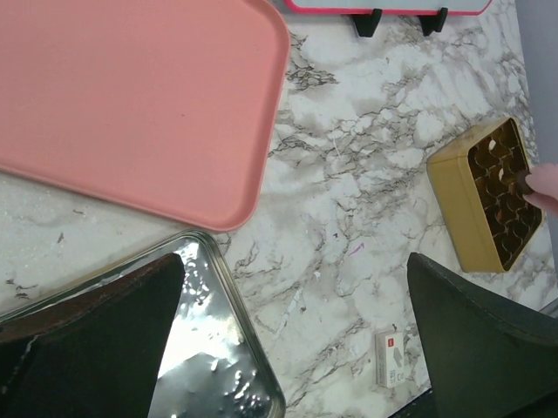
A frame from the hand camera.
The spot at (199, 349): less than 140 millimeters from camera? -> No
If I'm looking through this camera, how far away is the spot at (376, 153) in mm? No need to be exact. -> Approximately 437 millimeters
please estimate depth for the spot at (248, 340)
Give it in mm. No need to be exact. -> Approximately 317 millimeters
